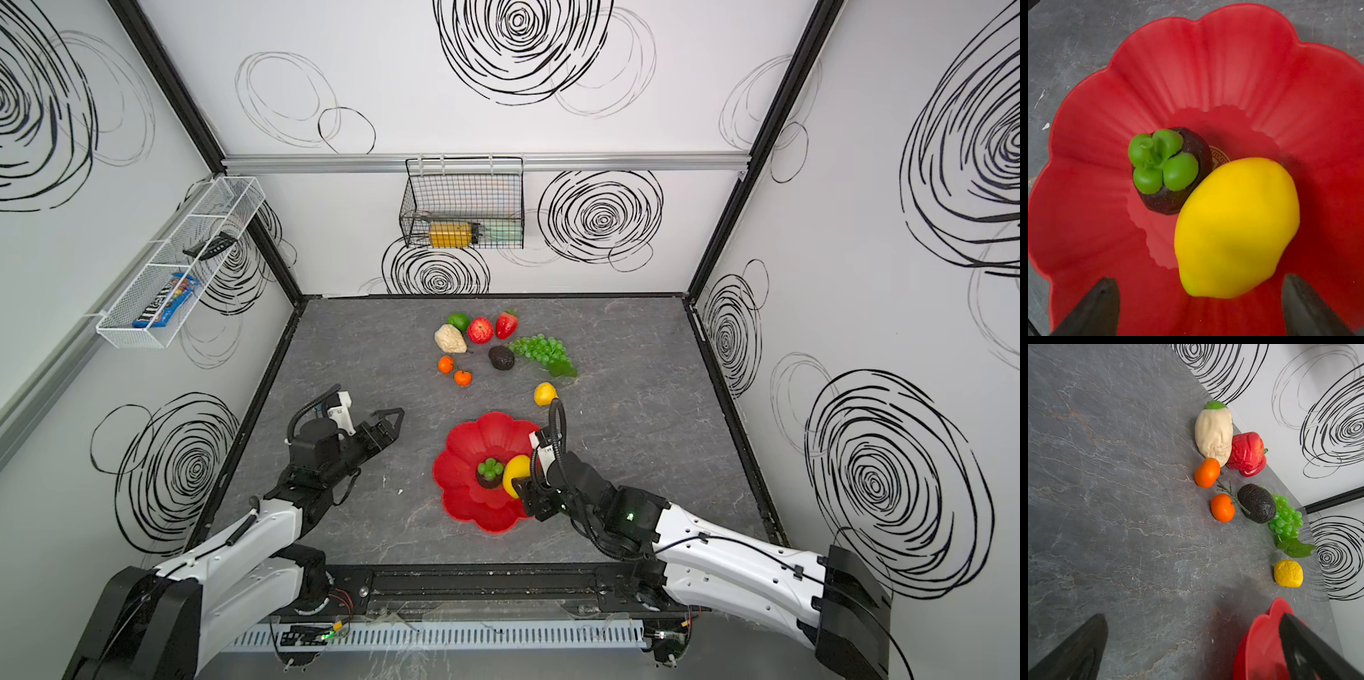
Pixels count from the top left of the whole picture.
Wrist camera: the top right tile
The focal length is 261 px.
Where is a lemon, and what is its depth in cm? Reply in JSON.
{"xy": [1233, 228], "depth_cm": 13.9}
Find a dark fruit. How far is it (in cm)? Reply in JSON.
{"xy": [1169, 171], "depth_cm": 16.1}
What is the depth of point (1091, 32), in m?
0.34
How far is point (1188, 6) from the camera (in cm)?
30.0
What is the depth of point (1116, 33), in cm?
32.4
